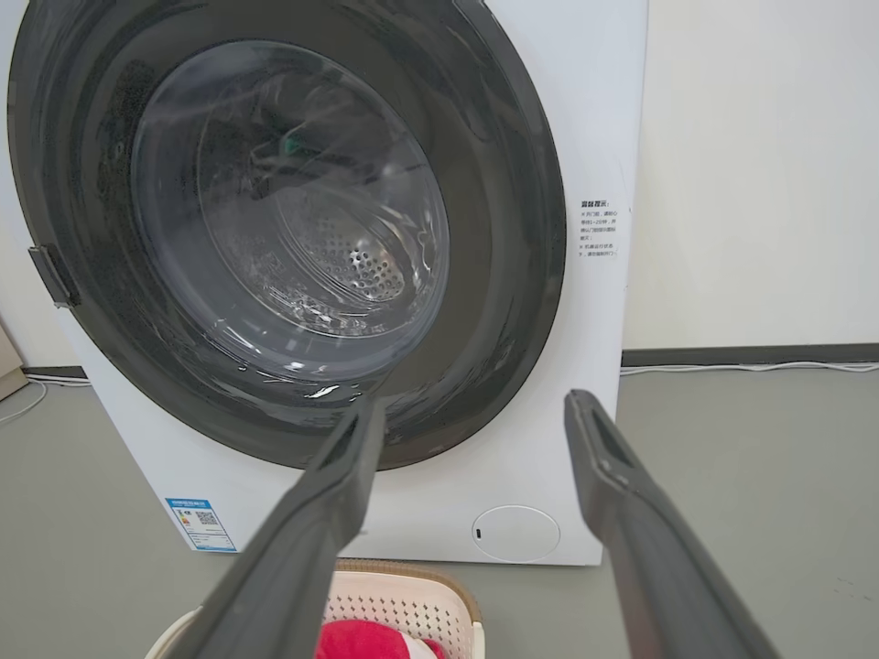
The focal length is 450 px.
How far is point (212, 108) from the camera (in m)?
0.383
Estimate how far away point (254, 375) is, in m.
0.485
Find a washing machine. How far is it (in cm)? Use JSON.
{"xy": [323, 175], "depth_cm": 42.3}
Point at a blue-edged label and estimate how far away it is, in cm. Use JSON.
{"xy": [193, 511], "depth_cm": 64.6}
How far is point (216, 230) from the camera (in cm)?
46.2
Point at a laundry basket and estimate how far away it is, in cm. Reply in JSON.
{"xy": [408, 598], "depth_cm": 49.7}
